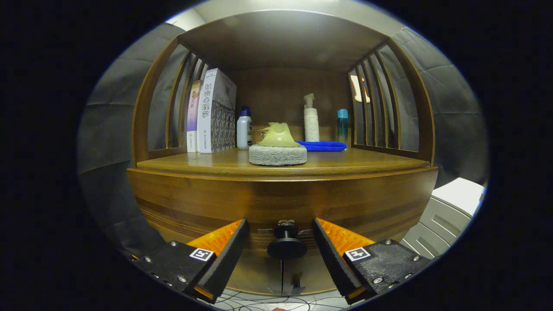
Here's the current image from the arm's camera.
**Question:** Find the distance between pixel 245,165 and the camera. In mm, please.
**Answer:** 168 millimeters

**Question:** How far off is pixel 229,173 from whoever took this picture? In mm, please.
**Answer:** 148 millimeters

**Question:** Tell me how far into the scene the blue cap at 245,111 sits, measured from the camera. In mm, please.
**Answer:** 354 millimeters

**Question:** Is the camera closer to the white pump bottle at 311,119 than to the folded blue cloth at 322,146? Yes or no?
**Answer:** no

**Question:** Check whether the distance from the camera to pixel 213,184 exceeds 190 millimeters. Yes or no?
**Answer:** no

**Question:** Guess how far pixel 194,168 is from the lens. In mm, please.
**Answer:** 150 millimeters

